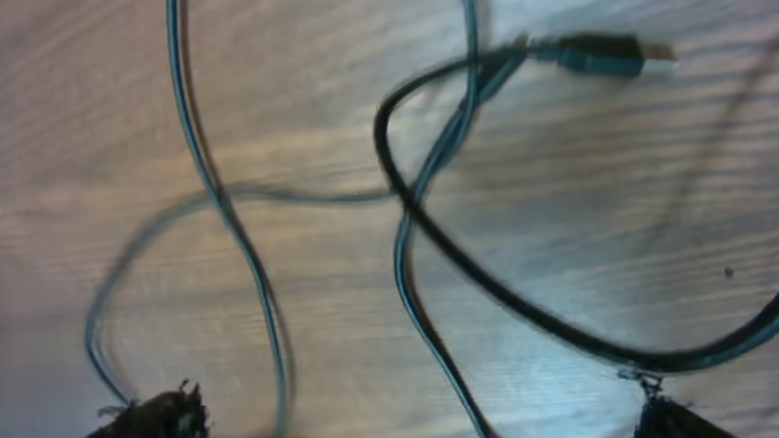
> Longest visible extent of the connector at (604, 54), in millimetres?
Looks like 42 mm.
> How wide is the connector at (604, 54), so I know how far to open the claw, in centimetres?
My estimate is 1.4 cm.
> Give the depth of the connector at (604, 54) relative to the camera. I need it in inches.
7.3 in or so.
